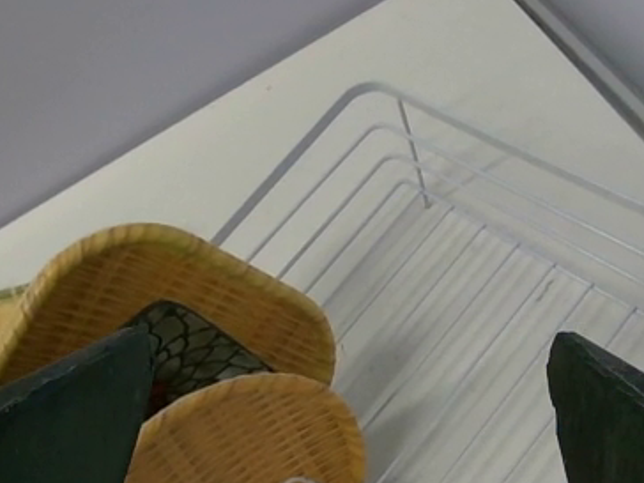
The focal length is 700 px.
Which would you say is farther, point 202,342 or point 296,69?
point 296,69

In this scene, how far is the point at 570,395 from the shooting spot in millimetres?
129

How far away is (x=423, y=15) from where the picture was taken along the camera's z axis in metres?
0.649

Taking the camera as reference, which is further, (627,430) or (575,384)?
(575,384)

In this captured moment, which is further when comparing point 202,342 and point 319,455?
point 319,455

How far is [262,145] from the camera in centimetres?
64.4

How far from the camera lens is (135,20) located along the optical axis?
631 millimetres

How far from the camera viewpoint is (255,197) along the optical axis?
21.19 inches

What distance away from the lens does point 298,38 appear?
2.278 ft

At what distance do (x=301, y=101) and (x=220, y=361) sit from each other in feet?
1.151

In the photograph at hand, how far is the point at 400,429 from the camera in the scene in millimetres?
456

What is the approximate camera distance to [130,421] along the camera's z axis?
14.2 centimetres

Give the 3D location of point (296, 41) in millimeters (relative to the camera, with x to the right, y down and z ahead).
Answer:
(-25, -198, 698)

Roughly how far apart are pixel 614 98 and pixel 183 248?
14.01 inches

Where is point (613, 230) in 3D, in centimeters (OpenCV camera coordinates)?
(20.0, -0.7, 46.4)

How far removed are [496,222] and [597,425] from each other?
0.404 m

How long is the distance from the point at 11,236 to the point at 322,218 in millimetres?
350

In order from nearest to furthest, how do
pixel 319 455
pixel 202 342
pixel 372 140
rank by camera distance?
pixel 202 342 → pixel 319 455 → pixel 372 140

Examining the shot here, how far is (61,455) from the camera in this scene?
11.1cm

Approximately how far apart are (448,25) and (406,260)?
0.244 m

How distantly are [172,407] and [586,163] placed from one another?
34.3cm

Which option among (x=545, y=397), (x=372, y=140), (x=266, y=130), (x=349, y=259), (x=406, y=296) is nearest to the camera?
(x=545, y=397)

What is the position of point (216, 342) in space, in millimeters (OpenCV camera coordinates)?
(-52, 50, 349)
